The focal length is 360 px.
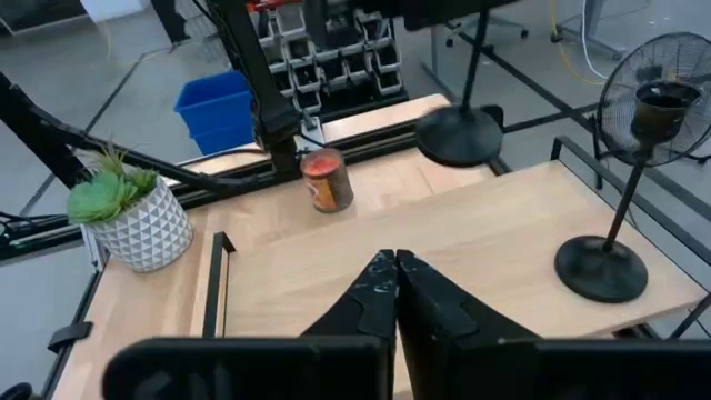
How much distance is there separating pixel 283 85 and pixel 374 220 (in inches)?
81.58

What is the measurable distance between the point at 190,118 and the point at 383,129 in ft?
6.08

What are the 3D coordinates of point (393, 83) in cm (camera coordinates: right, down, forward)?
(24.1, -79.0, 240.1)

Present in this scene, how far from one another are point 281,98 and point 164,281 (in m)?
0.37

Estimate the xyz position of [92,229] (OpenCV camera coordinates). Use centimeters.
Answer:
(-40.7, 4.2, 54.6)

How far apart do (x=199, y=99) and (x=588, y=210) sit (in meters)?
2.48

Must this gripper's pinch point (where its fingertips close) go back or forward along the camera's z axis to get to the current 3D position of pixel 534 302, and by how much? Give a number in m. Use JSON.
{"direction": "forward", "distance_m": 0.198}

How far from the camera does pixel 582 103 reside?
215.8 cm

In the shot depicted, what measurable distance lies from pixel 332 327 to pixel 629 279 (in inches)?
12.97

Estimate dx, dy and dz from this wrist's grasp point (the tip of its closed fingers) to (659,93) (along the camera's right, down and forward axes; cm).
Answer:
(17.1, -8.4, 10.5)

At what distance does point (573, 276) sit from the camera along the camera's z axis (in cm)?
30.8

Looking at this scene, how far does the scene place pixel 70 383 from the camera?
1.619ft

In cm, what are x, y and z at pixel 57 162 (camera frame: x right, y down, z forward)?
(-51.2, -6.7, 60.4)

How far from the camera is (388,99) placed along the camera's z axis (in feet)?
7.78

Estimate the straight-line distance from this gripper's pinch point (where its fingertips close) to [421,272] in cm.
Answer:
2.2

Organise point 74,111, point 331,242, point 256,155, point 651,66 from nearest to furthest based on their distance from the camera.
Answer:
1. point 331,242
2. point 256,155
3. point 651,66
4. point 74,111

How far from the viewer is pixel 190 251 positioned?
0.64 m

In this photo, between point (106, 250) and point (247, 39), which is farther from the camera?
point (106, 250)

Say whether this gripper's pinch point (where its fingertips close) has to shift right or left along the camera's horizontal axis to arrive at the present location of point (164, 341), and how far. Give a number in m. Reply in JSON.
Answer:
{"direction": "left", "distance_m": 0.030}

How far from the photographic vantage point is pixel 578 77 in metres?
2.38

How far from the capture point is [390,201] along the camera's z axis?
0.64 meters

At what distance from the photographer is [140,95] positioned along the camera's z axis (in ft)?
11.32

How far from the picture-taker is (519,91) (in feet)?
7.82

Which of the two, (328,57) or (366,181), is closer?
(366,181)

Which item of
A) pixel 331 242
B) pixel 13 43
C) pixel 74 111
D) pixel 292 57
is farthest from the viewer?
pixel 13 43

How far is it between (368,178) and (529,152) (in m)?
1.55

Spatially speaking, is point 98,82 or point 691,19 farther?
point 98,82
